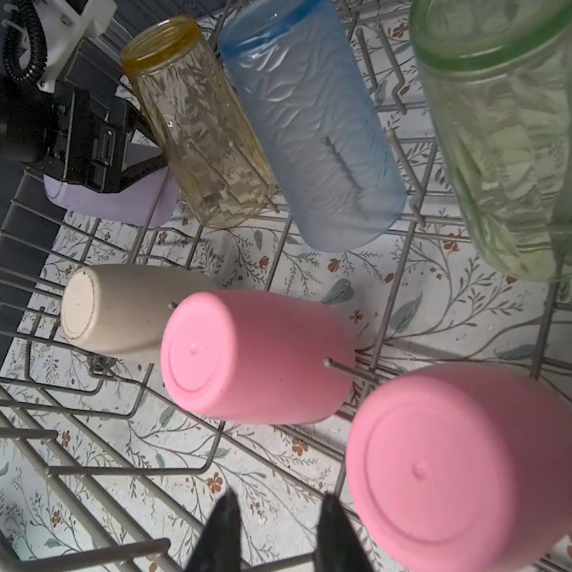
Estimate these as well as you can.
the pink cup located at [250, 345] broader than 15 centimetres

no

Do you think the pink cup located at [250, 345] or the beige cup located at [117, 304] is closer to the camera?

the pink cup

